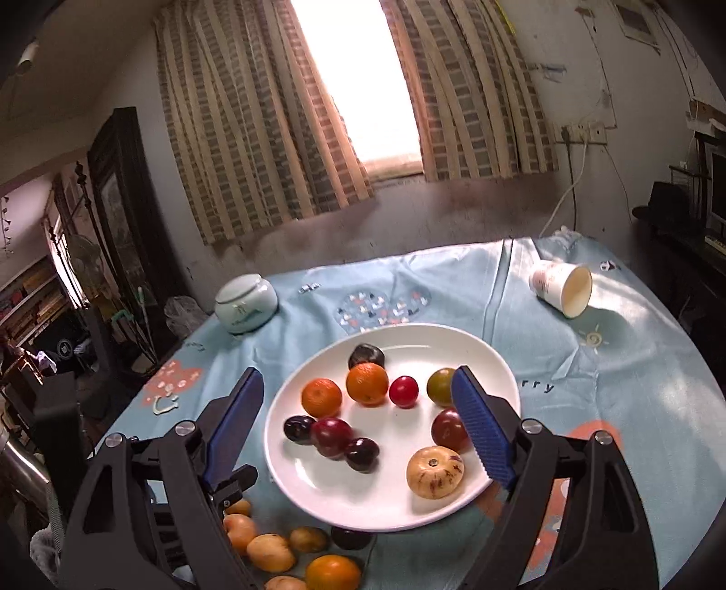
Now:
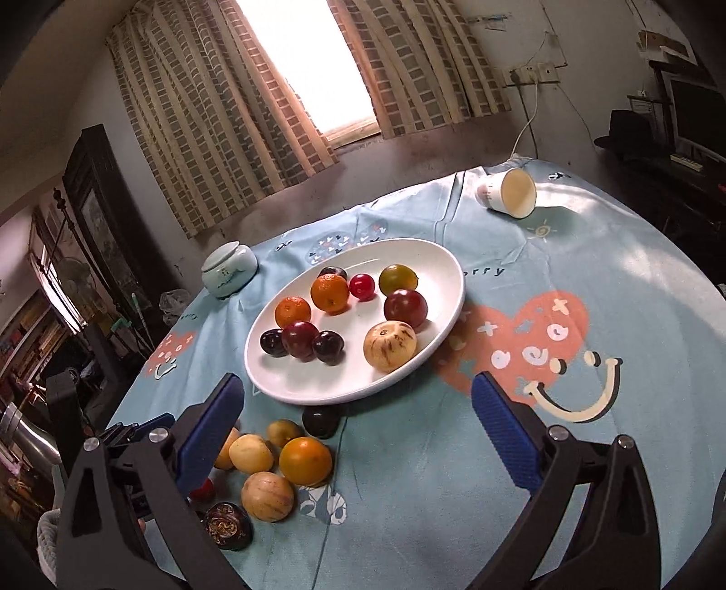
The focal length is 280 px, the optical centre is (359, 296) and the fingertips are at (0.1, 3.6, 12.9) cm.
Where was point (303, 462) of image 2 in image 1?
[333, 581]
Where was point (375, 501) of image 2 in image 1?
out of view
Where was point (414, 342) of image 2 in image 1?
[462, 474]
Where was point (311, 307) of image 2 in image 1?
[342, 394]
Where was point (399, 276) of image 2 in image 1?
[449, 385]
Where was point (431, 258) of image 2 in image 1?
[481, 360]
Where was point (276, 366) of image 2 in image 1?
[298, 456]
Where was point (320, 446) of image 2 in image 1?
[351, 566]
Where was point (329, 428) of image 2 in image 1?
[359, 543]
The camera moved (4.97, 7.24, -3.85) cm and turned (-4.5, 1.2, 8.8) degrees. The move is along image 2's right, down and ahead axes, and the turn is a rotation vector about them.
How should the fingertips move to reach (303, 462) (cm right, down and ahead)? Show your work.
Match in image 1: (333, 581)
Lens distortion: too large to triangulate
Depth by eye ≈ 16.7 cm
Right of the camera ≈ -3.9 cm
Down from the camera ≈ 11.5 cm
Offset = (right, down, depth) - fingertips = (-3.9, 11.5, 16.7) - (0.1, 3.6, 12.9) = (-4.0, 7.9, 3.8) cm
Is that point where the fingertips would close? no
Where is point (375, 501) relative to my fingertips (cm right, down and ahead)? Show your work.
Match in image 1: out of view, so can't triangulate
Depth by eye ≈ 15.1 cm
Right of the camera ≈ 1.1 cm
Down from the camera ≈ 13.8 cm
Offset = (right, down, depth) - fingertips = (1.1, 13.8, 15.1) - (0.1, 3.6, 12.9) = (1.0, 10.2, 2.2) cm
Is that point where the fingertips would close? no
